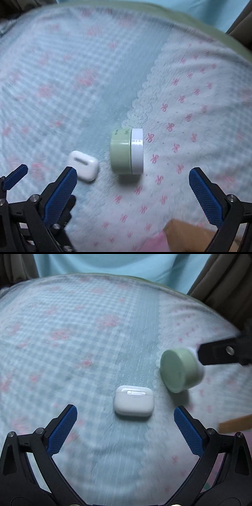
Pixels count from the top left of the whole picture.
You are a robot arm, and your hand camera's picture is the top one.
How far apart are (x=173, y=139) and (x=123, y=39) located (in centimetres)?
25.4

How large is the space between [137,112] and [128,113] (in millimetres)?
16

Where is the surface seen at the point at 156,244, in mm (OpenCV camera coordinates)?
(47, 197, 160)

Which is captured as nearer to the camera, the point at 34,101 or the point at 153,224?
the point at 153,224

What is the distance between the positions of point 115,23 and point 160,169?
37.5 centimetres

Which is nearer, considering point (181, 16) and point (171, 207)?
point (171, 207)

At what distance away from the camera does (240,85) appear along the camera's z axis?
0.231m

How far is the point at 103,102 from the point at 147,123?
9.1 centimetres

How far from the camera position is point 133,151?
0.545ft

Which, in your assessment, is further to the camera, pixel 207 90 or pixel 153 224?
pixel 207 90

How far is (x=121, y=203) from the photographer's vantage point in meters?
0.212

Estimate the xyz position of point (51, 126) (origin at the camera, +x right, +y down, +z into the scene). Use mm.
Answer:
(-156, 1, 255)

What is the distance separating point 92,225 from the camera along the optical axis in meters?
0.205

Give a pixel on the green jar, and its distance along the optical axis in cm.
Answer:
(126, 151), 16.7 cm

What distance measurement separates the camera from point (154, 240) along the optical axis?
17.5cm

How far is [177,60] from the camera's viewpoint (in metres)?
0.258

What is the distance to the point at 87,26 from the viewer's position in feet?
1.001

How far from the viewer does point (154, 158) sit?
0.223m
